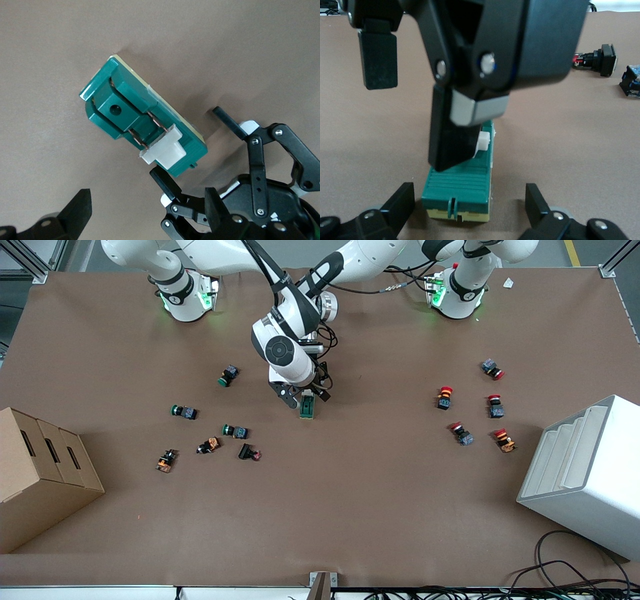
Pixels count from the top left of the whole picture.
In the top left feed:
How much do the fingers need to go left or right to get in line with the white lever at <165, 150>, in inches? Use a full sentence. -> The horizontal offset in the image from the tool tip to the white lever at <165, 150> is 0.6 in right.
